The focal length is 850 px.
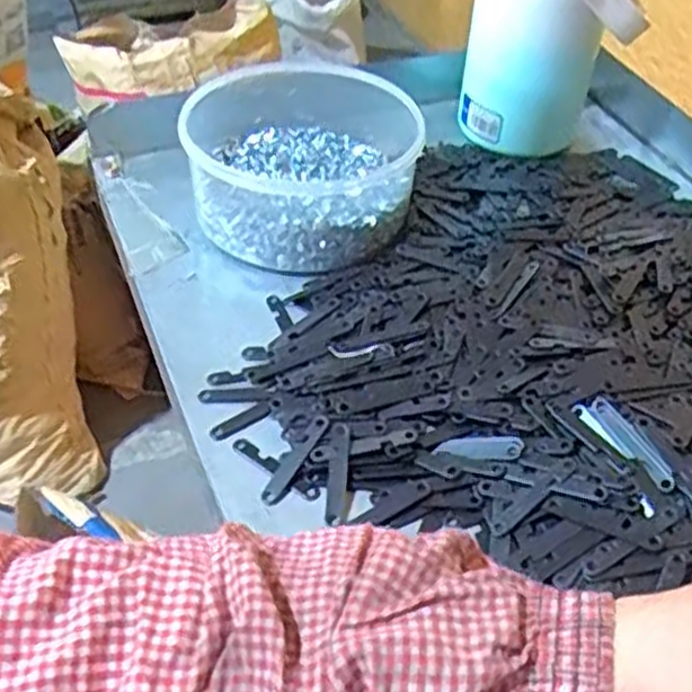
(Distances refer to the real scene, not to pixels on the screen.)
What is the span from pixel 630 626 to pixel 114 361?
4.702 feet

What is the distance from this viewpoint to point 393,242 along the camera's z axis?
1.741 feet

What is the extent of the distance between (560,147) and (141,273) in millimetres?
328

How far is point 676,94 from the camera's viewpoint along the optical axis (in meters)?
1.669

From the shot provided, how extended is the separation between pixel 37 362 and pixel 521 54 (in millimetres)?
932

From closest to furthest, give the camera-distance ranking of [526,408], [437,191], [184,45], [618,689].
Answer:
1. [618,689]
2. [526,408]
3. [437,191]
4. [184,45]

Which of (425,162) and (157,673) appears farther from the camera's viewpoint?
(425,162)

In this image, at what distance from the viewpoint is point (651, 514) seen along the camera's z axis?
1.244ft

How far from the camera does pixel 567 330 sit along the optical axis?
465 millimetres

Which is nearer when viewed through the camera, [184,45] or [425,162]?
[425,162]

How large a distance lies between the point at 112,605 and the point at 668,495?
0.249 meters

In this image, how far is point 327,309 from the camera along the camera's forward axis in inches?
19.45

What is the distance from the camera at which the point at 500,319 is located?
1.559 ft

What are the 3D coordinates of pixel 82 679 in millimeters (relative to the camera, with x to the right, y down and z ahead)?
(-83, 105, 266)

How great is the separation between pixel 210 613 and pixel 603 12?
45.4 cm

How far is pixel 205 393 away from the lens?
17.65 inches

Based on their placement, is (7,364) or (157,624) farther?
(7,364)

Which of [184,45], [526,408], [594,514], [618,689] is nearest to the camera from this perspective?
[618,689]

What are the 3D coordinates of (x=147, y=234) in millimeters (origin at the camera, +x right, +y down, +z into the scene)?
(-128, -71, 547)

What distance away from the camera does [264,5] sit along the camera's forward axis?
1317 mm

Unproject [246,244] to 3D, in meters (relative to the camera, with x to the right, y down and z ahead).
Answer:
(-0.061, -0.062, 0.522)

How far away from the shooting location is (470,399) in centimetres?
43.4

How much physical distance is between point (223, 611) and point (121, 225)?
1.117 ft
